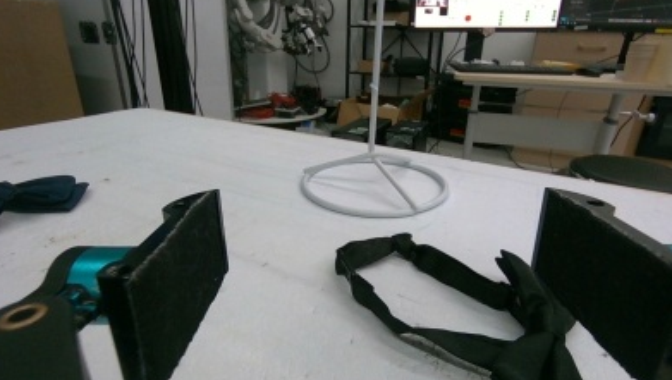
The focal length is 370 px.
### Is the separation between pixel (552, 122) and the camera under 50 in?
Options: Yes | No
No

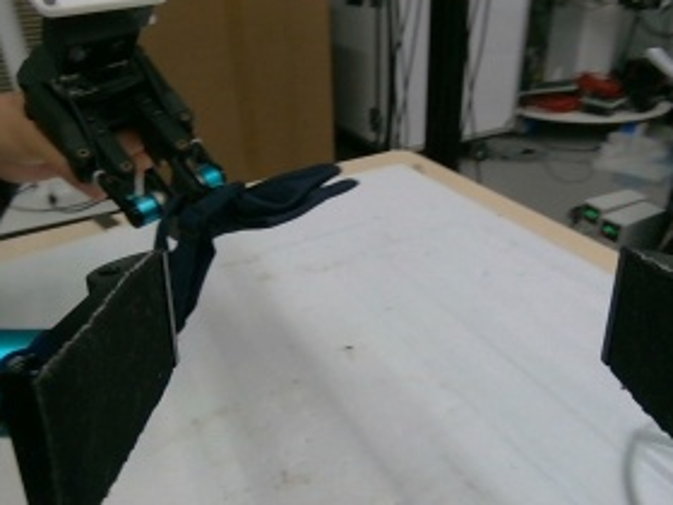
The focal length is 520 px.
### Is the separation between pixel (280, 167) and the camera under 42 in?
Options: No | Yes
No

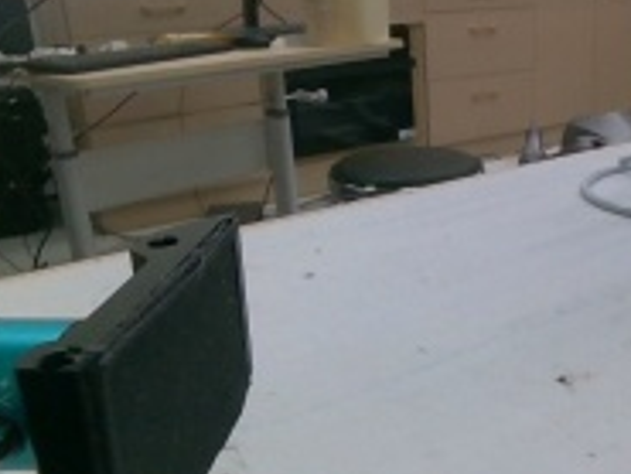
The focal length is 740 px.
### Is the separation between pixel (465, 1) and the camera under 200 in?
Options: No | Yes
Yes

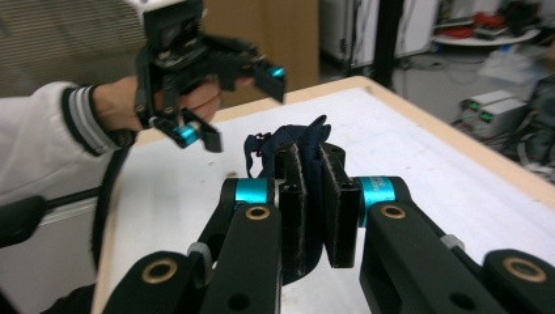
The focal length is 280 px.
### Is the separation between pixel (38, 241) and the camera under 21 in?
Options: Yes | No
No

